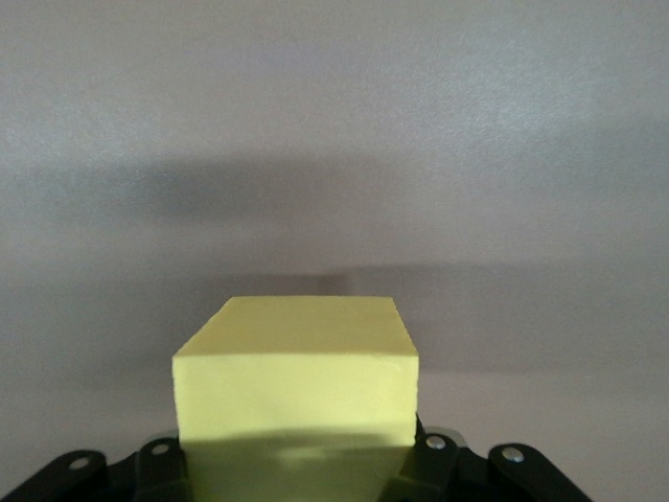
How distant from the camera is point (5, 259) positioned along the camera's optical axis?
21.6cm

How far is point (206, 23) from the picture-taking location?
0.18 metres

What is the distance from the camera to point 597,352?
8.45 inches

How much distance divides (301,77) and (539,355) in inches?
7.39

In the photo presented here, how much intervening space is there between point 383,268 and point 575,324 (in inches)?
4.18

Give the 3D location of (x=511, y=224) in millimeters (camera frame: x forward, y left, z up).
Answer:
(200, -87, 14)

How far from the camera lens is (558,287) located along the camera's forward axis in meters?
0.21

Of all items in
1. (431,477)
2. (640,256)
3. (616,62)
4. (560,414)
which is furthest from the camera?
(560,414)

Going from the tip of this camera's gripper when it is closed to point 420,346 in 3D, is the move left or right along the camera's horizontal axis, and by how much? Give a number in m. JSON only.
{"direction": "right", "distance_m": 0.056}

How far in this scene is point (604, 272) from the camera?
0.669 feet

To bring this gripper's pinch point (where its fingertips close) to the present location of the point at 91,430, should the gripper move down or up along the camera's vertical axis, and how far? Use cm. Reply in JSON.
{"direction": "down", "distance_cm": 4.7}

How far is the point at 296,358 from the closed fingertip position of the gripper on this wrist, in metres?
0.07

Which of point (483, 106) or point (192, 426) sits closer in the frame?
point (192, 426)

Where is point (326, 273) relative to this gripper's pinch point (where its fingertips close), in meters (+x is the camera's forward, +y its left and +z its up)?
(0.046, -0.005, 0.049)

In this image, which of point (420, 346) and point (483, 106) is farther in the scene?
point (420, 346)

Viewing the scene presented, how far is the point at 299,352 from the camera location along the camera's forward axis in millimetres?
102

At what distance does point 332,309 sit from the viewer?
0.14m

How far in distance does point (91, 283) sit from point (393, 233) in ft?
0.54

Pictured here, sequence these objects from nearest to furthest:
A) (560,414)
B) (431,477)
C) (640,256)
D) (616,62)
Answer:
(431,477) → (616,62) → (640,256) → (560,414)

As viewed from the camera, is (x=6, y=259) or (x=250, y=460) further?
(x=6, y=259)

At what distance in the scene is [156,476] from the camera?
3.73 inches

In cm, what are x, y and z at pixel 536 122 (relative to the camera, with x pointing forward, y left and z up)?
(18.8, -9.3, 6.1)

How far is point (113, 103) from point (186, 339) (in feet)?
0.41

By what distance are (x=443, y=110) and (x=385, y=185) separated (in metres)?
0.04

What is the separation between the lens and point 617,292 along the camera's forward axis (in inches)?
8.11

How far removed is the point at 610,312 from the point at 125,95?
10.51 inches

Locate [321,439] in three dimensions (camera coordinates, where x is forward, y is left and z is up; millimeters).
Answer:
(104, 4, -48)
